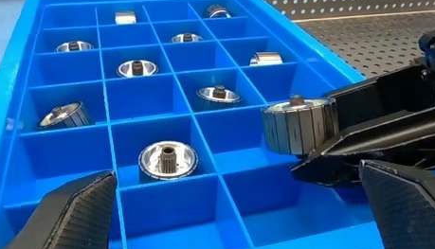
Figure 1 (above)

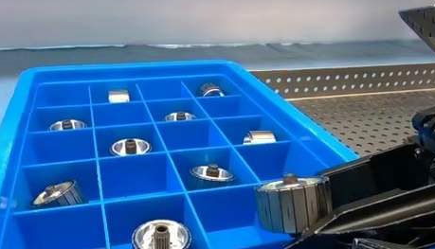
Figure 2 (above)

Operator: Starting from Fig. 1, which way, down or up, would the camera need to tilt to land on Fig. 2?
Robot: up
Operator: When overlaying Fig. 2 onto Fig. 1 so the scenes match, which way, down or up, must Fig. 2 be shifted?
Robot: up
